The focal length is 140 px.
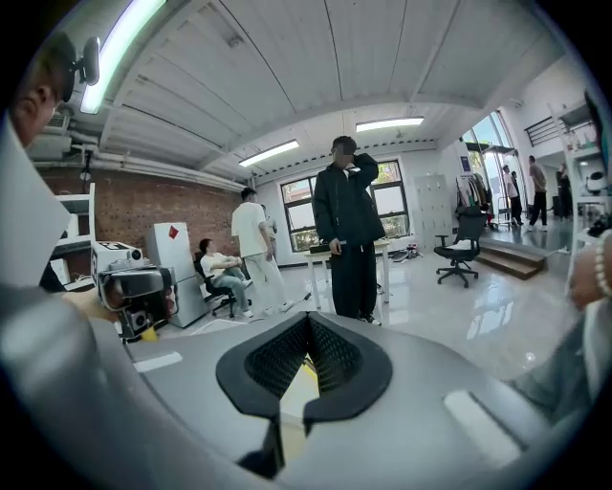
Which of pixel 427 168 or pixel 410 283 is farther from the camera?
pixel 427 168

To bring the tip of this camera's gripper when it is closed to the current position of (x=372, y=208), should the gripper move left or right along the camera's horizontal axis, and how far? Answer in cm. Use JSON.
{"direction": "right", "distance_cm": 53.1}

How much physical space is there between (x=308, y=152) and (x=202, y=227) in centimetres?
305.1

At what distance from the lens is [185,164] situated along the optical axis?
7.665 ft

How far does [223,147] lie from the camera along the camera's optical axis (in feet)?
7.345

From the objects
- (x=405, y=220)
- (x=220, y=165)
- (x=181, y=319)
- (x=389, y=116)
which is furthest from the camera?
(x=405, y=220)

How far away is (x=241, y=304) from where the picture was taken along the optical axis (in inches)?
72.86

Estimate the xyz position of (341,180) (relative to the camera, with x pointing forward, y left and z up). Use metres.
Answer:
(1.045, -0.273, 0.460)

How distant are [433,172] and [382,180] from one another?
1452 mm

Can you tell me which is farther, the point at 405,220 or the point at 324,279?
the point at 405,220

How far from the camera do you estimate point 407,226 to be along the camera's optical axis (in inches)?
139.31

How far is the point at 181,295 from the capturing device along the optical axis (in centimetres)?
160.0

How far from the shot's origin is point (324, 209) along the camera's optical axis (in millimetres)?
1069

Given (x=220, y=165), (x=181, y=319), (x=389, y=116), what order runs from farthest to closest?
1. (x=220, y=165)
2. (x=389, y=116)
3. (x=181, y=319)

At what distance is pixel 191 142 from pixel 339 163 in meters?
2.612

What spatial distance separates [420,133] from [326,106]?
2661 mm

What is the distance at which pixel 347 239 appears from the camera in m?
1.040

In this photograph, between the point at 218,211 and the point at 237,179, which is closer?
the point at 218,211

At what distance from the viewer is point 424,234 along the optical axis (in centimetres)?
287.9

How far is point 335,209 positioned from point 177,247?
2.202 meters

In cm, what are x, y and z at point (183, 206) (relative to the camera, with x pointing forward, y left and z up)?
(232.7, 246.4, 67.8)

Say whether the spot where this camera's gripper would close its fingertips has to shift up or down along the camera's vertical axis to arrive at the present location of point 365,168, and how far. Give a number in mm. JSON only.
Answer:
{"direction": "up", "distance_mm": 587}

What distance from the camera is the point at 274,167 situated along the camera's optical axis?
380.9cm

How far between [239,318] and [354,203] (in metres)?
2.063

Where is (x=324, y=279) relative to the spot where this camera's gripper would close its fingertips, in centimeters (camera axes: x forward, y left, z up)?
(277.5, -38.3, -76.4)

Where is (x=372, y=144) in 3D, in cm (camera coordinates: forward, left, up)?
(309.2, -168.8, 245.4)

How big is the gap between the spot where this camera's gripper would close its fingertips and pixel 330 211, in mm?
1029
